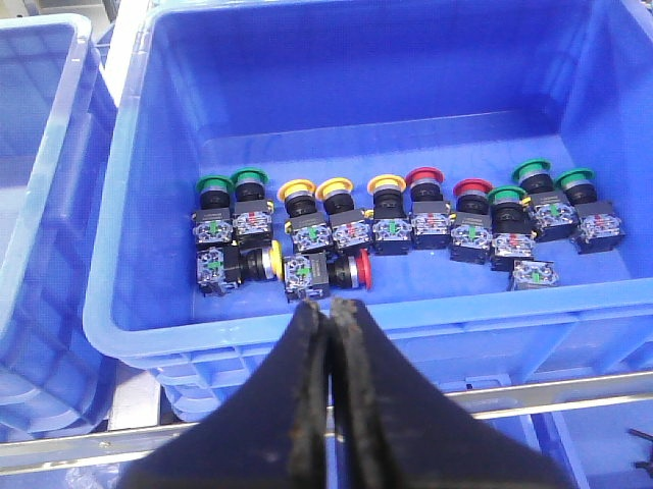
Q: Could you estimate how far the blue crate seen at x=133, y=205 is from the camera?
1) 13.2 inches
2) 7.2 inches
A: 1
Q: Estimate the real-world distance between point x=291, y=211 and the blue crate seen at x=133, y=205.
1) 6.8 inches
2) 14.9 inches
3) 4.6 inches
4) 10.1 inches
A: 1
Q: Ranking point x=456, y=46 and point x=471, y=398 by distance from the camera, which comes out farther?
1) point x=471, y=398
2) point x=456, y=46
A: 2
